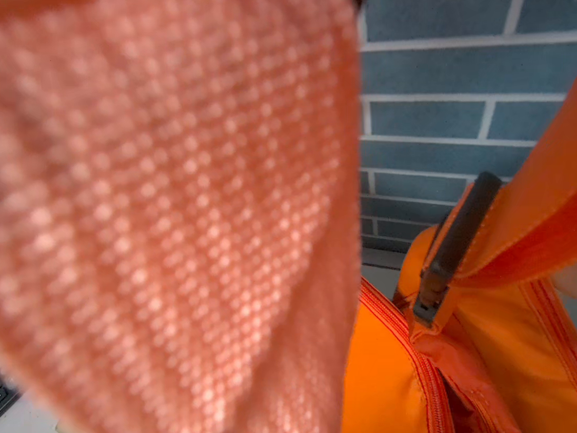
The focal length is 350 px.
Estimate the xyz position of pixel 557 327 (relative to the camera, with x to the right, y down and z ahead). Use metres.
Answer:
(0.161, 0.063, 0.212)

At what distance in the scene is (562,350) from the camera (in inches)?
8.47

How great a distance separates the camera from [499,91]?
275 mm

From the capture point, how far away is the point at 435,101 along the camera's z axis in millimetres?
304

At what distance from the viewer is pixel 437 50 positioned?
275mm

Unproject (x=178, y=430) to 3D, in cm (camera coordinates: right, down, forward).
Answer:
(-1.8, 3.2, 5.5)

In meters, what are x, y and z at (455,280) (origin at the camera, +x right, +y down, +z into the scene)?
(0.066, 0.024, 0.141)

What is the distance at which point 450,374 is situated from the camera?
0.213 metres

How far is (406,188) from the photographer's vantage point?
385mm

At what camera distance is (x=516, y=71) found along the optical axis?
261 mm

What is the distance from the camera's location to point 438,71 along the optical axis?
0.286 meters

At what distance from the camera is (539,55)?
248 mm
